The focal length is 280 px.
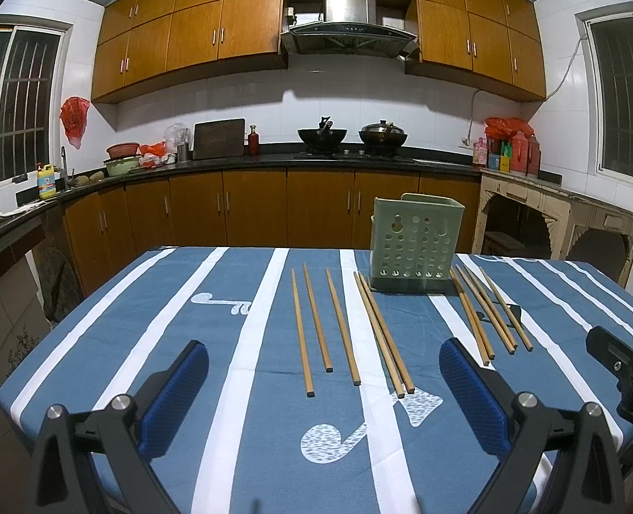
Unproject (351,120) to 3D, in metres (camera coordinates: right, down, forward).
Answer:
(0.256, -1.037, 1.918)

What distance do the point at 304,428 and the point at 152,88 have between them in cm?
257.1

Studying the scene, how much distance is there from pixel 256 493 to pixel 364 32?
1.978 m

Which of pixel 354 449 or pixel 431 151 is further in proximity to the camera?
pixel 431 151

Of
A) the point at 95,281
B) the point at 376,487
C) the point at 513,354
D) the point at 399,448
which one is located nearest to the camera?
the point at 376,487

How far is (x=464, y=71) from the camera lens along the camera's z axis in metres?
1.431

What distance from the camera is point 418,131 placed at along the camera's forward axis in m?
1.922

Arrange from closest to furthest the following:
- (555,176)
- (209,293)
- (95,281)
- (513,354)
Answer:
(513,354), (209,293), (95,281), (555,176)

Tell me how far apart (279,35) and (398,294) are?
1.814 meters

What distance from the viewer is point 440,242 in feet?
1.269

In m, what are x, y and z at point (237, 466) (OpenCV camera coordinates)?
(-0.063, 0.161, 0.163)

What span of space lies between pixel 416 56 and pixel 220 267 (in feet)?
6.258

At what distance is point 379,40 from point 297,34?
534 mm

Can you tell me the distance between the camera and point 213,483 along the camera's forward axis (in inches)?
5.74

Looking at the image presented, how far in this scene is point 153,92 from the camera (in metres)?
1.821

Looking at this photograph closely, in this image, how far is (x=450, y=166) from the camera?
1.649 m

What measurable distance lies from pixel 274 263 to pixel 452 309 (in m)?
0.321

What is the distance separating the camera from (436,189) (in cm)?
152.2

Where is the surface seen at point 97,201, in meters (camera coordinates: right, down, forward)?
(-1.340, -0.352, 1.285)

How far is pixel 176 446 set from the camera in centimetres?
17.0

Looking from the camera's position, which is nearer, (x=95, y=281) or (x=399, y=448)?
(x=399, y=448)

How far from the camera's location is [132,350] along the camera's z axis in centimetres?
27.0

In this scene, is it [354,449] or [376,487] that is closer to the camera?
[376,487]
